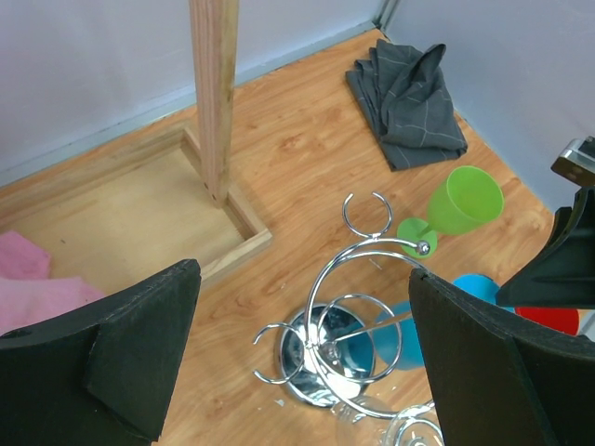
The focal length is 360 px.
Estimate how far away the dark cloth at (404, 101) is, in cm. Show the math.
Real size: about 17.8 cm
Endpoints: (362, 111), (448, 92)
Apparent size = sqrt((448 - 362)^2 + (111 - 92)^2) = 88 px
Depth = focal length * real size / apparent size = 360 * 17.8 / 88 = 72.8 cm
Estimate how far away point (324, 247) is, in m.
0.586
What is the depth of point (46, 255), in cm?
48.5
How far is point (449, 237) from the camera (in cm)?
64.0
